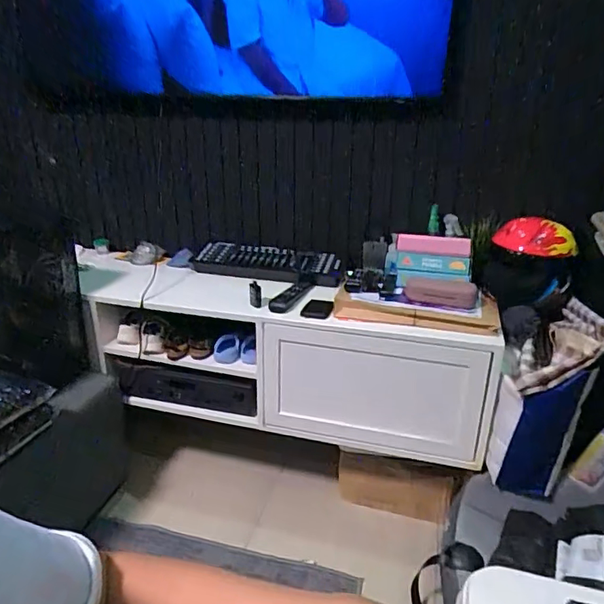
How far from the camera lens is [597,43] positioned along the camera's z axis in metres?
0.800

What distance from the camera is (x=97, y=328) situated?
4.492 ft

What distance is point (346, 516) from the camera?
1500mm

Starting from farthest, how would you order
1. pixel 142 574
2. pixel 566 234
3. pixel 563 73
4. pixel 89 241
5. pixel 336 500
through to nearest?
pixel 89 241, pixel 336 500, pixel 566 234, pixel 563 73, pixel 142 574

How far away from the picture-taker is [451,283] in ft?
3.839

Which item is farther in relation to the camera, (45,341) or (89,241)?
(89,241)

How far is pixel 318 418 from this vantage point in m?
1.263

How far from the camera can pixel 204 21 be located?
52.07 inches

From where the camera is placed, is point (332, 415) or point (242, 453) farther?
point (242, 453)

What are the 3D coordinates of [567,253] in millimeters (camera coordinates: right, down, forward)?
(614, -113, 1119)

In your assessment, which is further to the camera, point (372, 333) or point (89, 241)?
point (89, 241)

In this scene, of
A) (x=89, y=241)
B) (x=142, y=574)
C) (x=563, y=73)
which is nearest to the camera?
(x=142, y=574)

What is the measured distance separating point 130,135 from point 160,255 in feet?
1.268

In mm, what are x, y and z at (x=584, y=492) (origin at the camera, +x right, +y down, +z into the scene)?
(649, 439, 1113)

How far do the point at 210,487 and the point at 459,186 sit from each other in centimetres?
122.0

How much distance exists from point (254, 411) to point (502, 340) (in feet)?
2.169

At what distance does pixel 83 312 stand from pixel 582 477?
1337 mm

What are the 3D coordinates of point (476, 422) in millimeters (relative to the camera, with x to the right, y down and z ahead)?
(408, 282, 1130)

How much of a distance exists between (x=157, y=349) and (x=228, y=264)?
12.61 inches

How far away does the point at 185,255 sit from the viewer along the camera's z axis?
157.9 cm

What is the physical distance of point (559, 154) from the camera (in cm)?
113.8

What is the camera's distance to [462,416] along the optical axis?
3.740 ft

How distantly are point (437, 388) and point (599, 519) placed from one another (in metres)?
0.425
